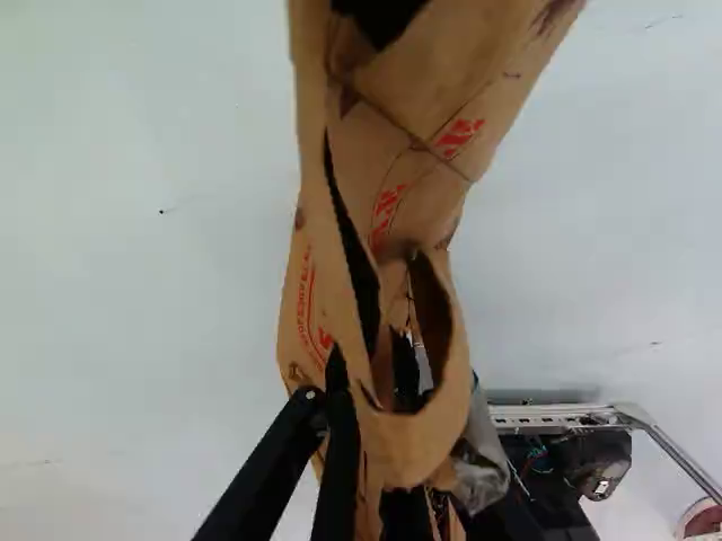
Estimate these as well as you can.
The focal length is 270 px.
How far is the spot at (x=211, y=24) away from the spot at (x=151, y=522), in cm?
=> Approx. 126 centimetres
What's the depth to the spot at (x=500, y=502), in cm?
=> Approx. 8 centimetres
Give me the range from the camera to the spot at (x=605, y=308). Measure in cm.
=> Approx. 54 centimetres
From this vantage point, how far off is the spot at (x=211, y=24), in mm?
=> Approx. 350 millimetres
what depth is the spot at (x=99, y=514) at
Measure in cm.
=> Approx. 78 centimetres
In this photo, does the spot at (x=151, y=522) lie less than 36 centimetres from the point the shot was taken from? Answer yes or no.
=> No
